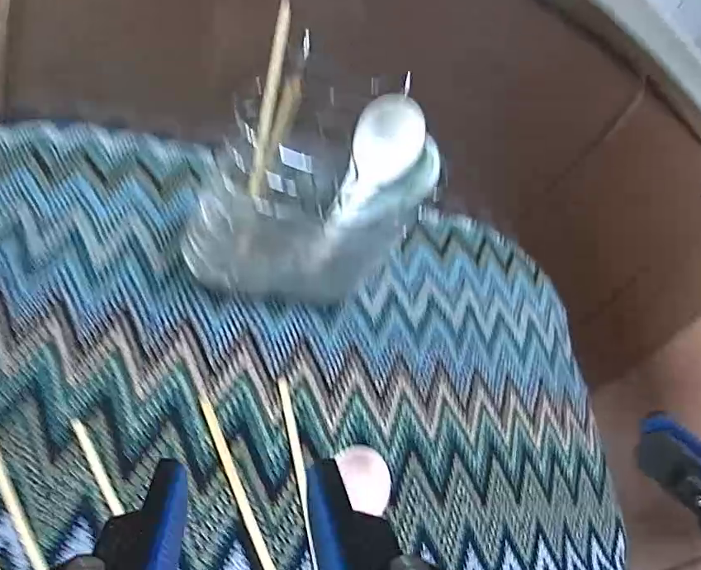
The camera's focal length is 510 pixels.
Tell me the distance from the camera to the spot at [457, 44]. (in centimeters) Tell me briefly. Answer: The depth of the spot at [457, 44] is 39.6 centimeters.
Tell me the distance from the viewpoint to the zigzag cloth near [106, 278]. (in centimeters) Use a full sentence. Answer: From where the picture was taken, the zigzag cloth near [106, 278] is about 30.7 centimeters away.
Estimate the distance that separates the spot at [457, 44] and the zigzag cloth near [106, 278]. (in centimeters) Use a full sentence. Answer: distance from the spot at [457, 44] to the zigzag cloth near [106, 278] is roughly 33.7 centimeters
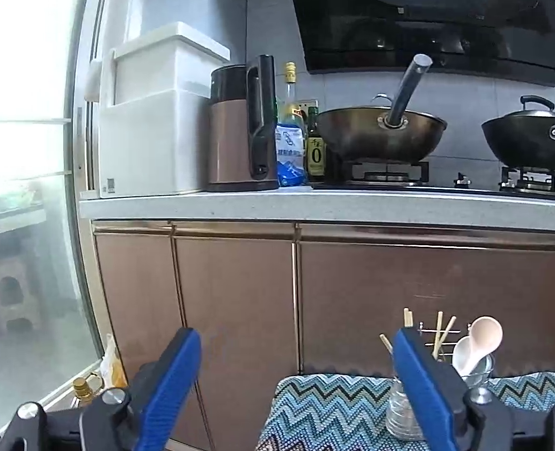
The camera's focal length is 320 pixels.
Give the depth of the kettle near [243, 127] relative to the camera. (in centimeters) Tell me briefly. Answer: The depth of the kettle near [243, 127] is 59.5 centimeters.
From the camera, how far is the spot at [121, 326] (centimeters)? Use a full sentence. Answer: From where the picture was taken, the spot at [121, 326] is about 74.2 centimeters away.
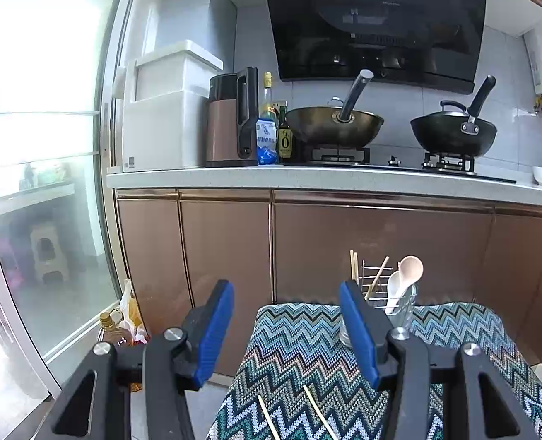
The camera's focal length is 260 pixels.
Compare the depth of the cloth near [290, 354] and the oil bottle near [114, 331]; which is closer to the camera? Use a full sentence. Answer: Of the cloth near [290, 354] and the oil bottle near [114, 331], the one in front from the camera's view is the cloth.
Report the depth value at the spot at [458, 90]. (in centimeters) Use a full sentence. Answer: The distance from the camera to the spot at [458, 90] comes out to 79.0 centimeters.
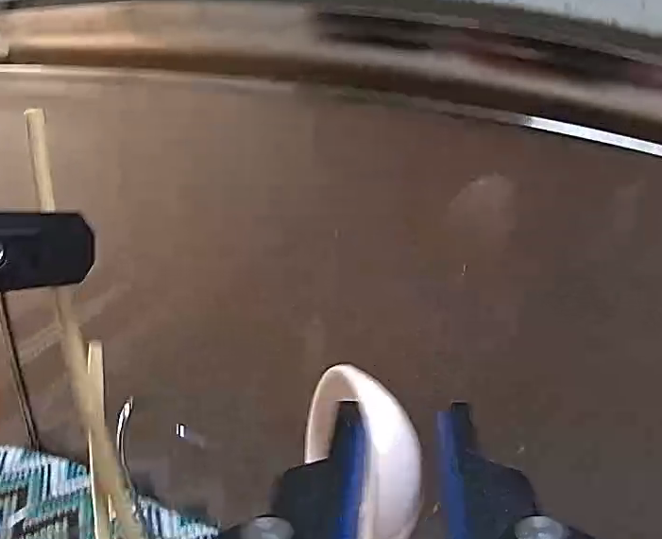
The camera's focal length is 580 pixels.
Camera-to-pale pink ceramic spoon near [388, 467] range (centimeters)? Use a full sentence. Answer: As far as I can tell, the pale pink ceramic spoon near [388, 467] is 10.6 centimeters from the camera.
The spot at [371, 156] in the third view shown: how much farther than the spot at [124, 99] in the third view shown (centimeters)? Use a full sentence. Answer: The difference in camera distance, the spot at [371, 156] in the third view shown minus the spot at [124, 99] in the third view shown, is 39.8 centimeters.
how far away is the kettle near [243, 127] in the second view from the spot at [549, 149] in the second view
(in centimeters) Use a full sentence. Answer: From the spot at [549, 149] in the second view to the kettle near [243, 127] in the second view it is 65.7 centimeters.
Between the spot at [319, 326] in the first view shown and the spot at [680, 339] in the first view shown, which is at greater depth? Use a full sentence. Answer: Of the two, the spot at [319, 326] in the first view shown and the spot at [680, 339] in the first view shown, the farther is the spot at [680, 339] in the first view shown.
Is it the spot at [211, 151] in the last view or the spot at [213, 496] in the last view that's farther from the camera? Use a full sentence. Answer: Between the spot at [211, 151] in the last view and the spot at [213, 496] in the last view, the object deeper in the scene is the spot at [213, 496] in the last view.
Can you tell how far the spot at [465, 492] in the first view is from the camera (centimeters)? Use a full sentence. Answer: The estimated depth of the spot at [465, 492] in the first view from the camera is 34.6 centimeters.
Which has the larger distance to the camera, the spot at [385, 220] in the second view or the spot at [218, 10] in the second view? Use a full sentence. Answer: Between the spot at [385, 220] in the second view and the spot at [218, 10] in the second view, the more distant from the lens is the spot at [218, 10] in the second view.
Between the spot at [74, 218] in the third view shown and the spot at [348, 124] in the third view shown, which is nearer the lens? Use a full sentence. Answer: Between the spot at [348, 124] in the third view shown and the spot at [74, 218] in the third view shown, the one closer to the camera is the spot at [348, 124] in the third view shown.
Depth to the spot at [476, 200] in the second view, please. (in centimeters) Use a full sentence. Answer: Seen from the camera, the spot at [476, 200] in the second view lies at a depth of 43.0 centimeters.
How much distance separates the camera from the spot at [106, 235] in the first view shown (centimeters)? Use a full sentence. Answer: Along the camera's viewing axis, the spot at [106, 235] in the first view shown is 32.7 centimeters out.
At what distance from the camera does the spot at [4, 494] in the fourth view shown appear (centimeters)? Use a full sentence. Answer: The spot at [4, 494] in the fourth view shown has a depth from the camera of 32.1 centimeters.
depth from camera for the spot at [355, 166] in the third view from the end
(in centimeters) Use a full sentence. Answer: The picture puts the spot at [355, 166] in the third view from the end at a depth of 91.8 centimeters.
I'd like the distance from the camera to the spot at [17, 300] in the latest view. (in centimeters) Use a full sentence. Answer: The distance from the camera to the spot at [17, 300] in the latest view comes out to 33.4 centimeters.
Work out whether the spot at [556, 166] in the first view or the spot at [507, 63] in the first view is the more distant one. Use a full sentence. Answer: Of the pair the spot at [556, 166] in the first view and the spot at [507, 63] in the first view, the one farther out is the spot at [556, 166] in the first view.
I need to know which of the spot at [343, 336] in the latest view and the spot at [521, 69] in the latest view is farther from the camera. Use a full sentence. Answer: Between the spot at [521, 69] in the latest view and the spot at [343, 336] in the latest view, the one that lies farther from the camera is the spot at [343, 336] in the latest view.
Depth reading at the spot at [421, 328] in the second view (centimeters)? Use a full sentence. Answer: From the lens, the spot at [421, 328] in the second view is about 49.9 centimeters away.
